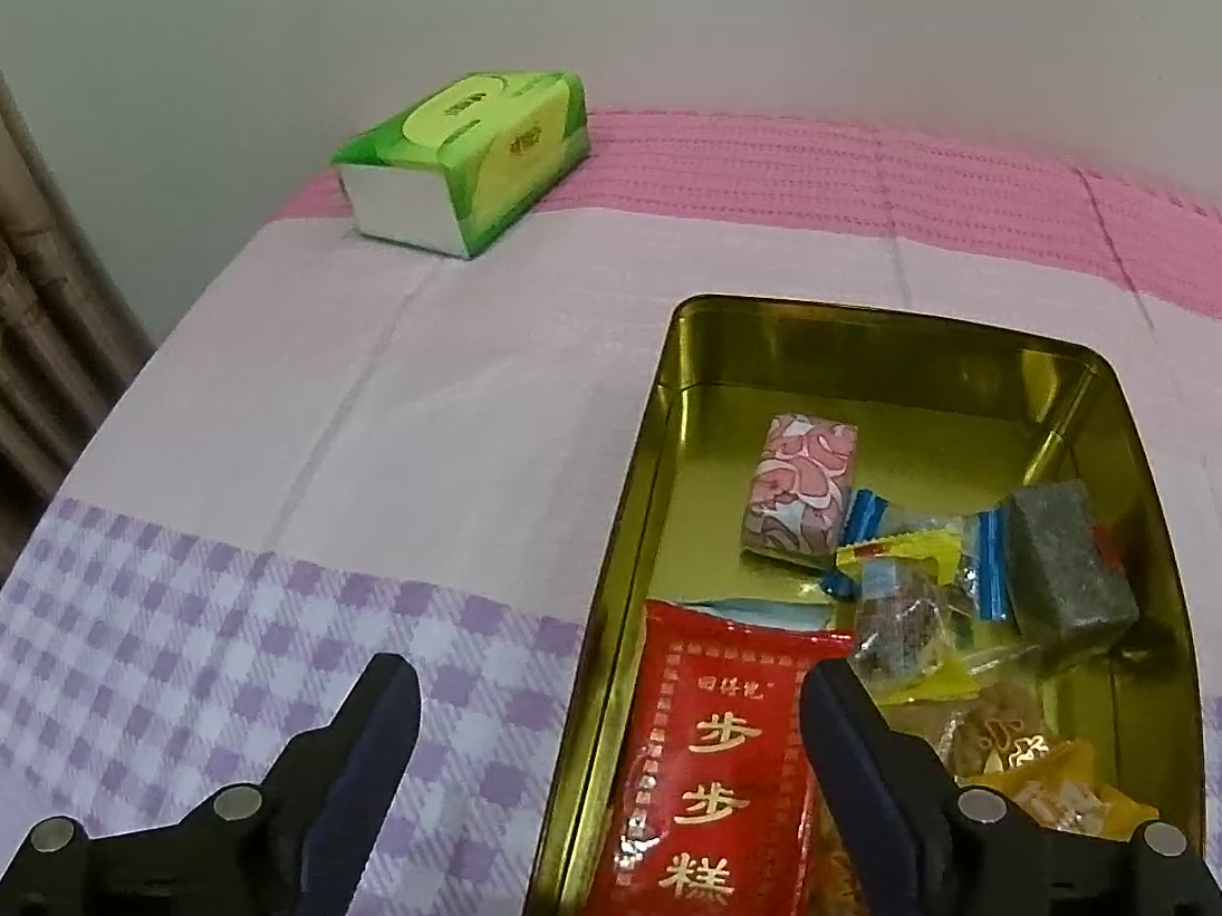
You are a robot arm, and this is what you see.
- larger camera distance the green tissue pack or the gold tin: the green tissue pack
- the grey block at pixel (1068,561)-the red packet closer to camera: the red packet
- width of the pink wrapped block at pixel (800,472): 3.4 cm
- the pink wrapped block at pixel (800,472) observed depth: 22.1 cm
